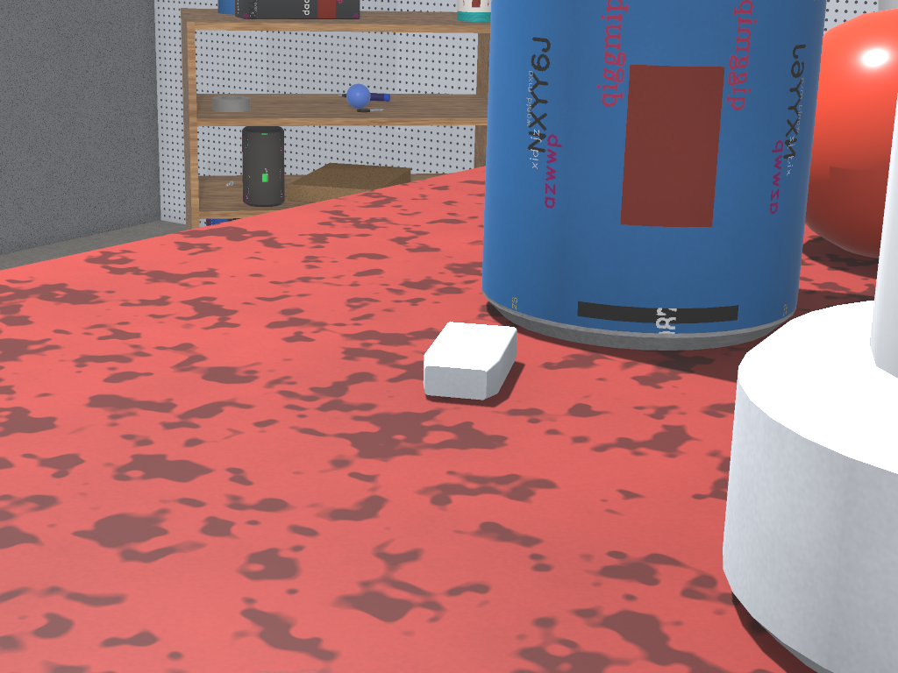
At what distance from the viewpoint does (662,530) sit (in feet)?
0.719

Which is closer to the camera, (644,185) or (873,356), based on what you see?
(873,356)

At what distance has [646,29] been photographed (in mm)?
289

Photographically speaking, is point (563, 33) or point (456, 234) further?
point (456, 234)

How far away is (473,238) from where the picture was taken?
1.363 ft

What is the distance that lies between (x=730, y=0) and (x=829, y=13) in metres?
2.953

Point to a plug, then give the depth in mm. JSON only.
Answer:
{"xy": [469, 360], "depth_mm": 276}

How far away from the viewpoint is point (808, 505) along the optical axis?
0.171 meters

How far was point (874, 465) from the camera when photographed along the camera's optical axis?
162 millimetres

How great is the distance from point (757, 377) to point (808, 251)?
9.22 inches

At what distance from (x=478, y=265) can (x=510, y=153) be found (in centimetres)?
7.3

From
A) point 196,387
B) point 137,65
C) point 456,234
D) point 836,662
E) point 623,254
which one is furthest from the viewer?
point 137,65

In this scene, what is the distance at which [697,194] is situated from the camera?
0.979 feet

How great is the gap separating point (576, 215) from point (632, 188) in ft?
0.044

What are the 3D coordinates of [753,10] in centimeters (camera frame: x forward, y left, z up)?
(29.0, -6.2, 6.6)

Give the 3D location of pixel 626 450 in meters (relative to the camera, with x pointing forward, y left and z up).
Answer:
(0.252, -0.031, -0.020)

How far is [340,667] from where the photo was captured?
6.96 inches

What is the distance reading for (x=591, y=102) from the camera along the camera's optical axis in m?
0.296
